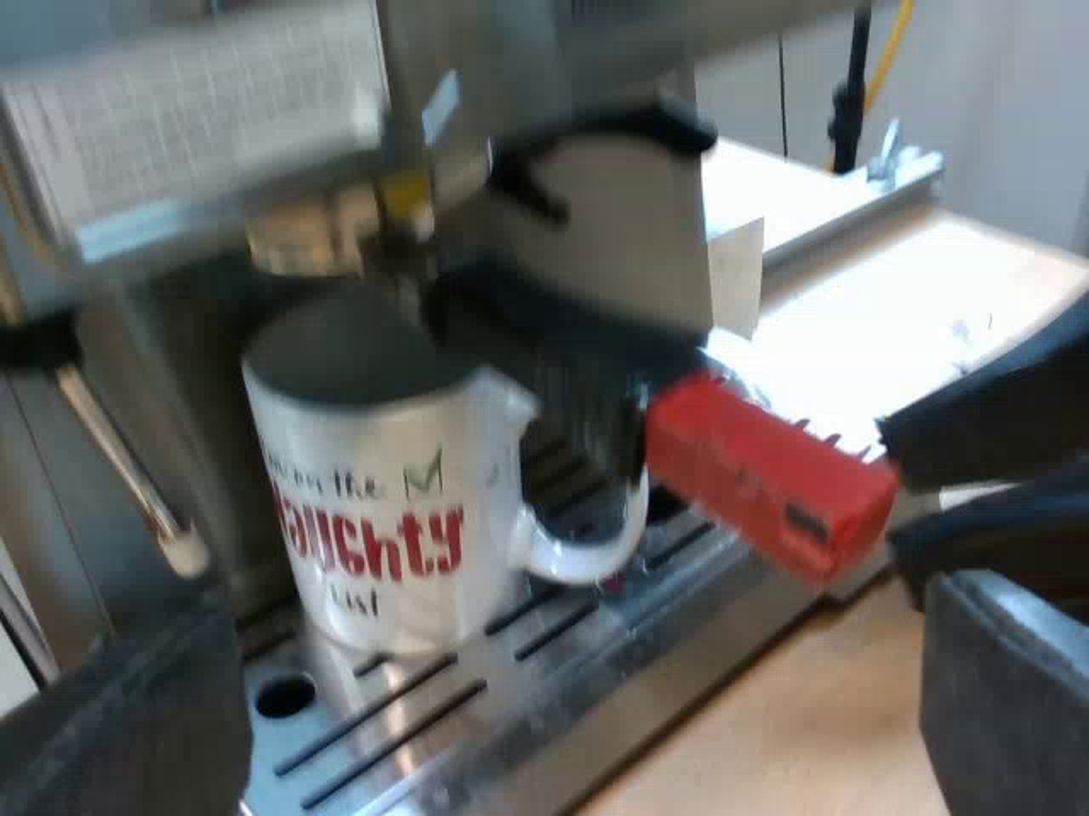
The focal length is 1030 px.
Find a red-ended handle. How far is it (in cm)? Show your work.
Position in the image: (807, 502)
Endpoints: (647, 420), (879, 539)
Span in the image = √((879 - 647)² + (539 - 420)²) = 261 px
True span ≈ 4.8 cm
Distance = focal length · true span / span in the image = 1030 · 4.8 / 261 = 18.9 cm
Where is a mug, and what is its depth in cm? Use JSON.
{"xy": [392, 434], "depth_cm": 29.0}
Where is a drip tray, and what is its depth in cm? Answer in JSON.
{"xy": [516, 723], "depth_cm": 32.5}
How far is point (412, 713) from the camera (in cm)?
32.8
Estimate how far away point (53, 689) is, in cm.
9.6
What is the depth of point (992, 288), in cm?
64.4
